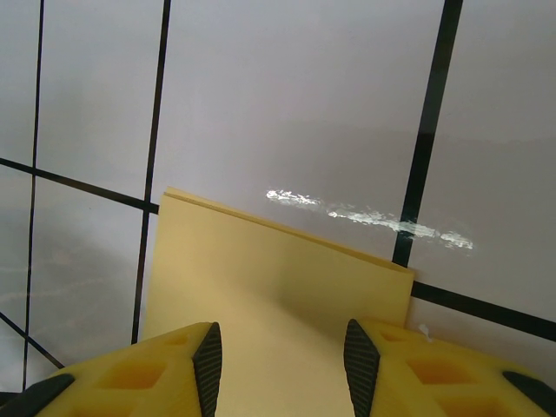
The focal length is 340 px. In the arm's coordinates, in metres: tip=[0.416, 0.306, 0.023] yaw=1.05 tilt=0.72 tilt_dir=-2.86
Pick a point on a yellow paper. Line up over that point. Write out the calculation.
Yellow paper: pixel (282, 290)
Spot straight below the gripper: (302, 328)
Error right in the image ≈ -0.006 m
Error up in the image ≈ 0.011 m
Image right, in the arm's axes = (cos(yaw), sin(yaw)) = (cos(1.05), sin(1.05)) = (0.498, 0.867)
Image up, in the arm's axes = (-sin(yaw), cos(yaw)) = (-0.867, 0.498)
Move = error right × image right + error up × image up = -0.006 × (0.498, 0.867) + 0.011 × (-0.867, 0.498) = (-0.013, 0.000) m
Target = tip + move = (0.416, 0.306) + (-0.013, 0.000) = (0.403, 0.306) m
Distance to move = √((-0.013)² + 0.000²) = 0.013 m
Already lined up (within 0.02 m)? 0.013 < 0.02, so yes
